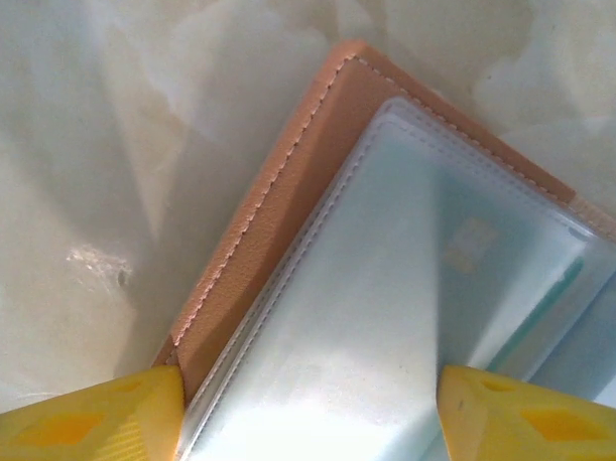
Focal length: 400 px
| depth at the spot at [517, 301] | 3.5 in |
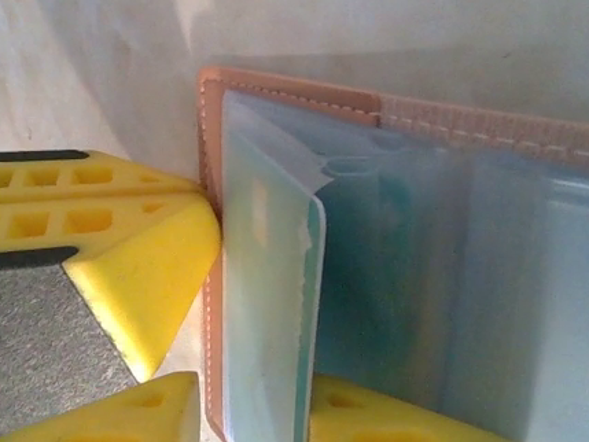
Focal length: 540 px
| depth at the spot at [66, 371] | 4.2 in |
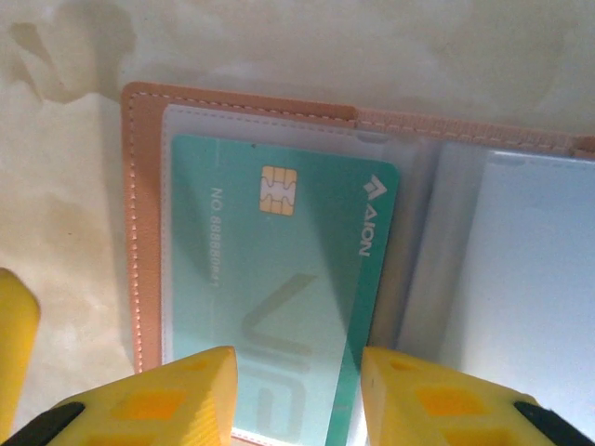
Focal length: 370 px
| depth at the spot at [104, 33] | 3.7 in |
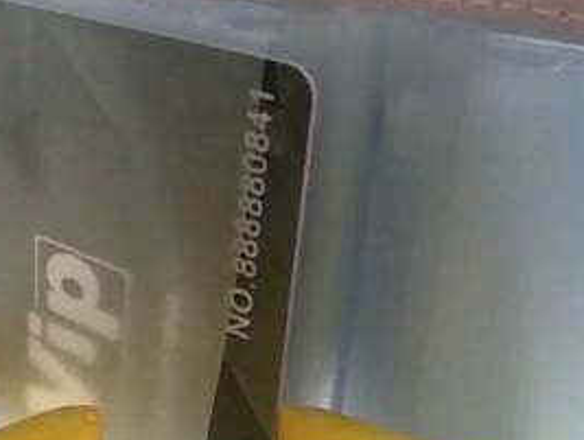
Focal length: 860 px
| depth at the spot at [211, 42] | 3.4 in |
